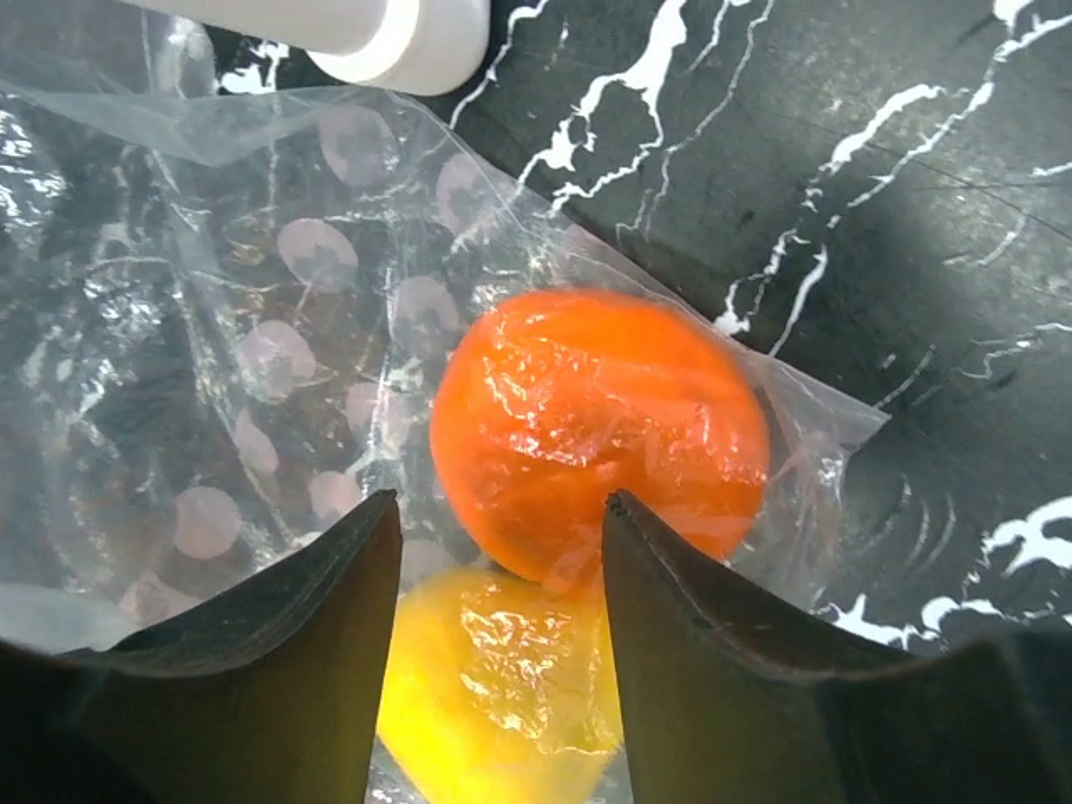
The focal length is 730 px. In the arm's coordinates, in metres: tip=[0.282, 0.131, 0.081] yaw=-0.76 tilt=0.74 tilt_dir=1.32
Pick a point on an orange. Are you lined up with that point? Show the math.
Orange: pixel (593, 402)
Spot straight below the gripper: (540, 468)
Error right in the image ≈ 0.012 m
Error up in the image ≈ 0.015 m
Image right, in the arm's axes = (cos(yaw), sin(yaw)) = (cos(-0.76), sin(-0.76)) = (0.725, -0.689)
Image up, in the arm's axes = (-sin(yaw), cos(yaw)) = (0.689, 0.725)
Move = error right · image right + error up · image up = 0.012 · (0.725, -0.689) + 0.015 · (0.689, 0.725) = (0.019, 0.003) m
Target = tip + move = (0.282, 0.131) + (0.019, 0.003) = (0.301, 0.134) m
Length of the move = √(0.019² + 0.003²) = 0.019 m
Lined up (within 0.02 m)? 0.019 < 0.02, so yes
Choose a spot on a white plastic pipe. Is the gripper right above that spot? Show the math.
White plastic pipe: pixel (406, 46)
Spot straight below the gripper: (540, 468)
Error right in the image ≈ -0.031 m
Error up in the image ≈ 0.093 m
Image right, in the arm's axes = (cos(yaw), sin(yaw)) = (cos(-0.76), sin(-0.76)) = (0.725, -0.689)
Image up, in the arm's axes = (-sin(yaw), cos(yaw)) = (0.689, 0.725)
Move = error right · image right + error up · image up = -0.031 · (0.725, -0.689) + 0.093 · (0.689, 0.725) = (0.042, 0.089) m
Target = tip + move = (0.282, 0.131) + (0.042, 0.089) = (0.324, 0.220) m
Length of the move = √(0.042² + 0.089²) = 0.098 m
Lined up (within 0.02 m)? 0.098 ≥ 0.02, so no
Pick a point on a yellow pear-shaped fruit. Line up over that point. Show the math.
Yellow pear-shaped fruit: pixel (499, 707)
Spot straight below the gripper: (540, 468)
Error right in the image ≈ -0.012 m
Error up in the image ≈ -0.069 m
Image right, in the arm's axes = (cos(yaw), sin(yaw)) = (cos(-0.76), sin(-0.76)) = (0.725, -0.689)
Image up, in the arm's axes = (-sin(yaw), cos(yaw)) = (0.689, 0.725)
Move = error right · image right + error up · image up = -0.012 · (0.725, -0.689) + (-0.069) · (0.689, 0.725) = (-0.056, -0.042) m
Target = tip + move = (0.282, 0.131) + (-0.056, -0.042) = (0.226, 0.089) m
Length of the move = √((-0.056)² + (-0.042)²) = 0.070 m
Lined up before moving (within 0.02 m)? 0.070 ≥ 0.02, so no
